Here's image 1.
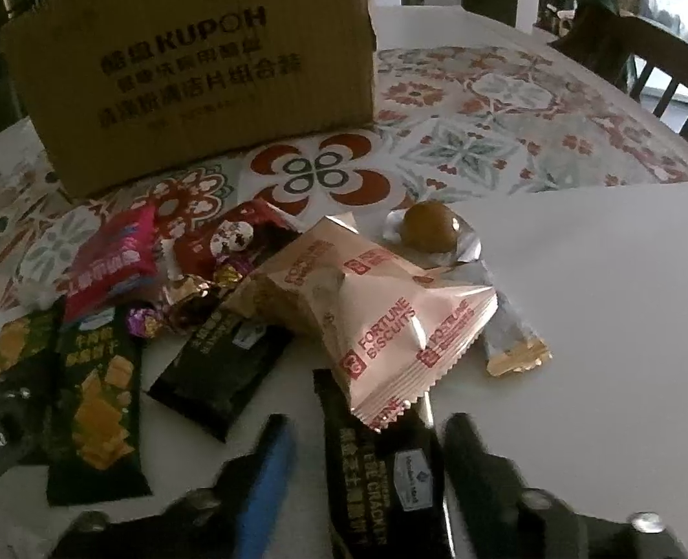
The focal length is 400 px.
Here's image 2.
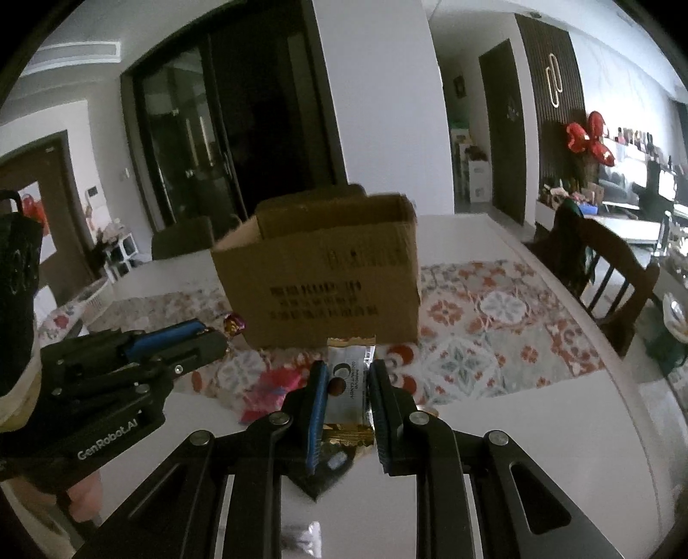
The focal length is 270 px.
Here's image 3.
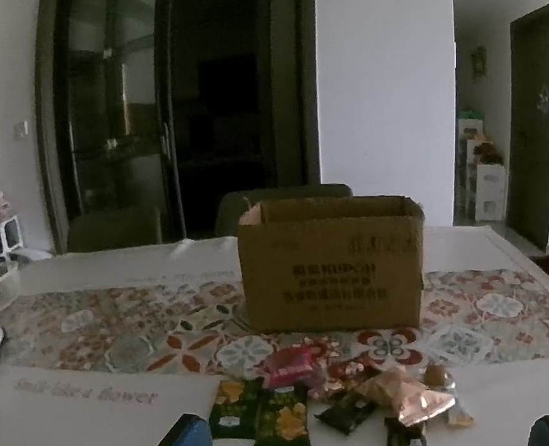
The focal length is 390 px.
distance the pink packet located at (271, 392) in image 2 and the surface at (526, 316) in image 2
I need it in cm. 34.4 cm.
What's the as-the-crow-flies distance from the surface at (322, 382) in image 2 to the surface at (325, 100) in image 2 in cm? 148.9 cm.
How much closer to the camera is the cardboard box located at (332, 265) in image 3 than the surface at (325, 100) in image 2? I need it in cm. 65.9 cm.
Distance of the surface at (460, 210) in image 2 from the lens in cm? 294.5 cm.
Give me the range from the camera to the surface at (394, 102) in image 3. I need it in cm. 157.0 cm.
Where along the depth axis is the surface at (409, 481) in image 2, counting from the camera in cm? 17.9 cm.
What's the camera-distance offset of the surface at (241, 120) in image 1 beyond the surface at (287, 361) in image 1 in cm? 9.1 cm.
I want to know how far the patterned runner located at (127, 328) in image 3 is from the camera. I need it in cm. 59.2 cm.
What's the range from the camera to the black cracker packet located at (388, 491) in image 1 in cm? 10.2 cm.
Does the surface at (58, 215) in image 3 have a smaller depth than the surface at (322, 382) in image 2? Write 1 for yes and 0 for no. 0
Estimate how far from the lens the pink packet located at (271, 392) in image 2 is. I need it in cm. 26.3 cm.
